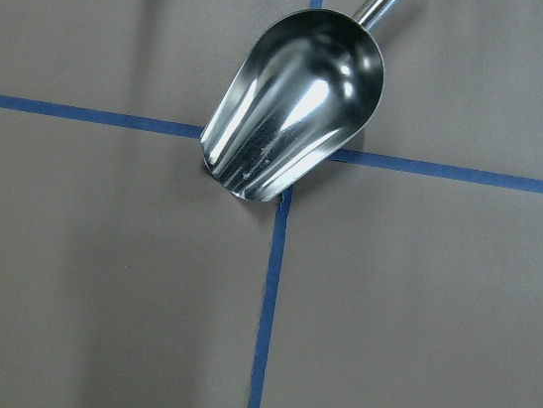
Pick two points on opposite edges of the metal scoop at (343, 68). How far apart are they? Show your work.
Real span ≈ 8.9 cm
Edges: (276, 23), (380, 93)
Span in pixels = √((380 - 276)² + (93 - 23)²) = 125 px
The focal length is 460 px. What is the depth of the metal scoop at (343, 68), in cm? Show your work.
Depth = focal length × real span / span in pixels = 460 × 8.9 / 125 = 32.8 cm
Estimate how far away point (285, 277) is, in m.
0.35
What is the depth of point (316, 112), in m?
0.34
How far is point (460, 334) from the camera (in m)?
0.34
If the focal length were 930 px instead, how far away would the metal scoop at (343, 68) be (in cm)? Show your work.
Depth = focal length × real span / span in pixels = 930 × 8.9 / 125 = 66.2 cm
